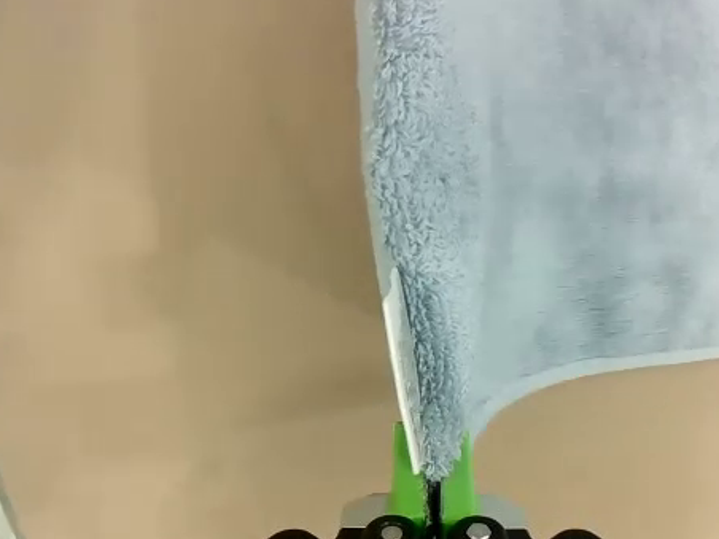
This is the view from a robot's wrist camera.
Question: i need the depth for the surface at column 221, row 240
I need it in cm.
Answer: Around 21.8 centimeters.

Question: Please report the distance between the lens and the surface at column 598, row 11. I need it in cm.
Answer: Around 19.6 centimeters.

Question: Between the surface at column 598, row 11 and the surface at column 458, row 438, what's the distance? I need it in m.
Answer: Around 0.170 meters.

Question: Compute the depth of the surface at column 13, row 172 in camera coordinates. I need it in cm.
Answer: Around 20.6 centimeters.

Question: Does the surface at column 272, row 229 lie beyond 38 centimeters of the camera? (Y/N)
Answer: N.

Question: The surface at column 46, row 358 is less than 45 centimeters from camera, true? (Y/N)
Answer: Y.

